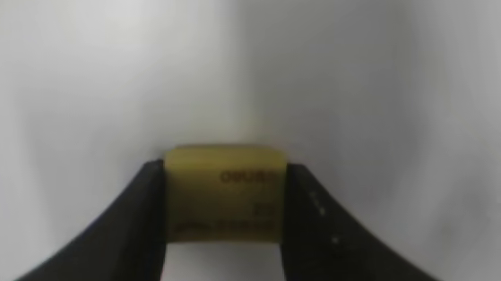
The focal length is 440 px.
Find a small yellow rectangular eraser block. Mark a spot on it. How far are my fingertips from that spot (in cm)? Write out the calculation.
Where the fingertips would meet: pixel (222, 192), depth: about 12.0 cm
Small yellow rectangular eraser block: pixel (225, 190), depth: about 10.9 cm
Forward = object depth - fingertip depth = 10.9 - 12.0 = -1.1 cm
Right of the fingertips: about 0.1 cm
Down from the fingertips: about -0.4 cm
Distance = sqrt(forward^2 + right^2 + down^2) = sqrt((-1.1)^2 + 0.1^2 + (-0.4)^2) = 1.2 cm
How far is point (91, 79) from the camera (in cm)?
13.1
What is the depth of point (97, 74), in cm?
13.1
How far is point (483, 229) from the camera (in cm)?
13.8
